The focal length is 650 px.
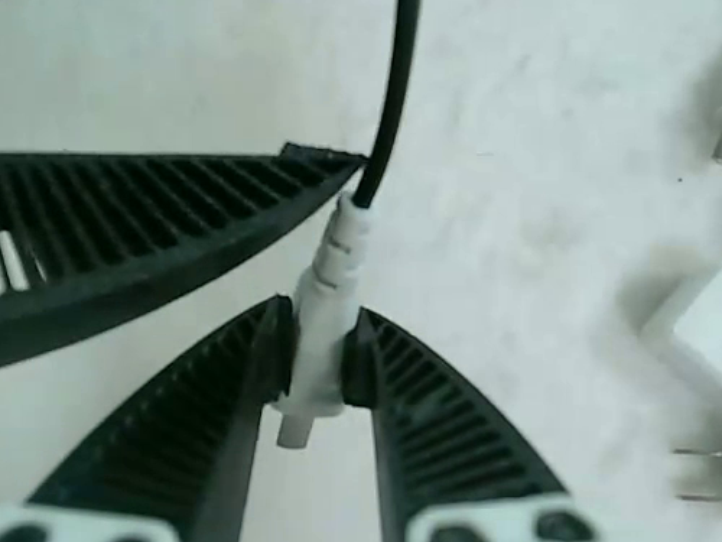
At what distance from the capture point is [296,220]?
0.09 m

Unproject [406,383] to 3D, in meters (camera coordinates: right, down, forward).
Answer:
(0.007, 0.018, 0.108)

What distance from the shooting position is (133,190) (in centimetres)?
8.3

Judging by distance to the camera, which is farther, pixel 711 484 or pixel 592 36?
pixel 592 36

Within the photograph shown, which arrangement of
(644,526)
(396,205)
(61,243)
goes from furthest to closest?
(396,205)
(644,526)
(61,243)

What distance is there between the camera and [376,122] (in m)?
0.23

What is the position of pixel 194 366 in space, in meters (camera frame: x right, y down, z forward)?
(-0.028, 0.016, 0.109)

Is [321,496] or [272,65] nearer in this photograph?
[321,496]

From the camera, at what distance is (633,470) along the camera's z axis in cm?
19.5

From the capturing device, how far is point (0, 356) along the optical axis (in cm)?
7.4

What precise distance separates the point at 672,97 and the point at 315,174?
0.17m

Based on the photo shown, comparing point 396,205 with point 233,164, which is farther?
point 396,205

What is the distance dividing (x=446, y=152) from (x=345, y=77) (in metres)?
0.05

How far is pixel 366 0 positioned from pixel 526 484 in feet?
0.66

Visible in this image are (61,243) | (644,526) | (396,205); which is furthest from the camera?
(396,205)

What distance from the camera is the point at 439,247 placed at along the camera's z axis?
21.5 centimetres

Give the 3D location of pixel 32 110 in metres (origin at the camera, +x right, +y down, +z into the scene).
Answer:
(-0.124, -0.061, 0.244)

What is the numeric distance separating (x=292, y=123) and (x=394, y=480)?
0.17m

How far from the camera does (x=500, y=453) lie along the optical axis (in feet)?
0.30

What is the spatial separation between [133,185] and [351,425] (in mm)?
138

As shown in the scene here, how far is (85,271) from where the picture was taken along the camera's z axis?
0.253 feet

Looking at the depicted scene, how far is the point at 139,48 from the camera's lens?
24.5 centimetres
